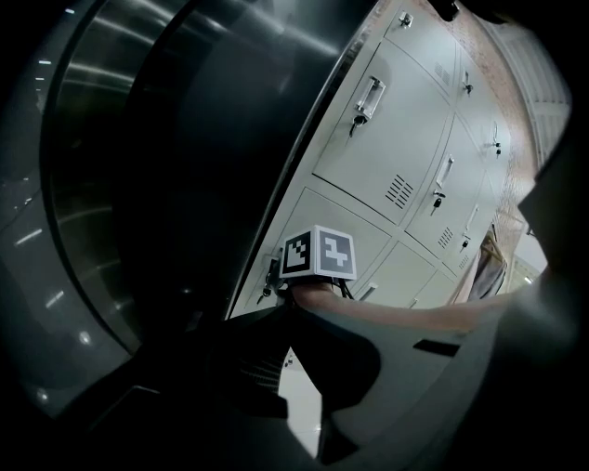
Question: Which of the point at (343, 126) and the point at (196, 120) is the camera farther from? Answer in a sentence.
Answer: The point at (343, 126) is more distant.

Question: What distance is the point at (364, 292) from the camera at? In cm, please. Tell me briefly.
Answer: About 40.4 centimetres from the camera.

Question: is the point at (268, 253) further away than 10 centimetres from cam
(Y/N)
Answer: Y

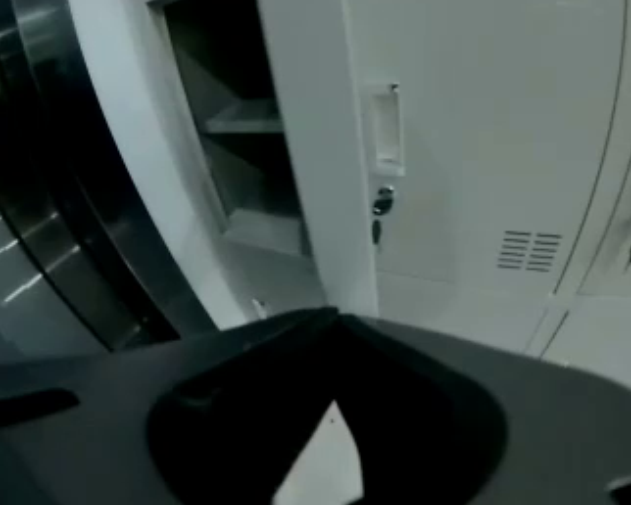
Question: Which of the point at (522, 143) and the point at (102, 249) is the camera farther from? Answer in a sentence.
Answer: The point at (102, 249) is more distant.

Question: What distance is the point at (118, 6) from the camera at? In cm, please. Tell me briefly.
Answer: About 29.3 centimetres from the camera.

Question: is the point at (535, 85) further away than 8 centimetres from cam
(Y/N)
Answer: Y

